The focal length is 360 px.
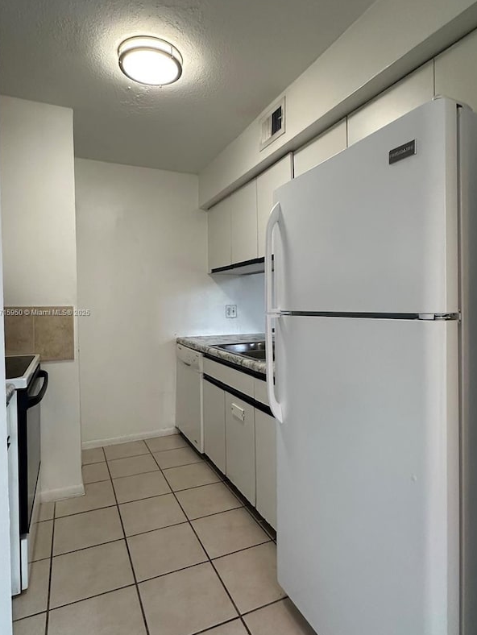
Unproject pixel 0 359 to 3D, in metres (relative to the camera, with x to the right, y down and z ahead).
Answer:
(-0.63, 0.11, 0.97)

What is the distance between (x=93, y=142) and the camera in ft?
8.53

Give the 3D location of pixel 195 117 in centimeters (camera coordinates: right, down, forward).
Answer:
(-27, -126, 226)

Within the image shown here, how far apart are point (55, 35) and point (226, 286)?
217cm

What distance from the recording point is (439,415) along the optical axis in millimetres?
780

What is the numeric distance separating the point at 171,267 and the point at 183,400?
1169 mm

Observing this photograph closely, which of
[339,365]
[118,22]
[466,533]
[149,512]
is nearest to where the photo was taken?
[466,533]

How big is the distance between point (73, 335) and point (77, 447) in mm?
699

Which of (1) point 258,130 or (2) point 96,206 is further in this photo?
(2) point 96,206

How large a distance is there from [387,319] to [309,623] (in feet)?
3.65

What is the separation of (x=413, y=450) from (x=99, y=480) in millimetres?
2246

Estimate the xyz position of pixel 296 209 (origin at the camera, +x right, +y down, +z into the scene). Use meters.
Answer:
(0.20, -0.37, 1.23)

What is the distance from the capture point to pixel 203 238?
335cm

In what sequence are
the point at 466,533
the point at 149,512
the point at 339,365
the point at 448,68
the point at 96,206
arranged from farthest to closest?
the point at 96,206
the point at 149,512
the point at 448,68
the point at 339,365
the point at 466,533

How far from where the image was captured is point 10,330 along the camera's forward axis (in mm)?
2108

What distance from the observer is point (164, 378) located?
3.20 m

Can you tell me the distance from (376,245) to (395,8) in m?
1.06

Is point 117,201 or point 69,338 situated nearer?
point 69,338

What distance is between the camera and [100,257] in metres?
2.97

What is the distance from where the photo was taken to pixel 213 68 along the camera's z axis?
1.79 meters

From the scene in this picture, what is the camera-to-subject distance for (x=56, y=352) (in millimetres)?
2191

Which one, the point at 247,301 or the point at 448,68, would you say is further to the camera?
the point at 247,301

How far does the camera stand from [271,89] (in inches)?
77.4
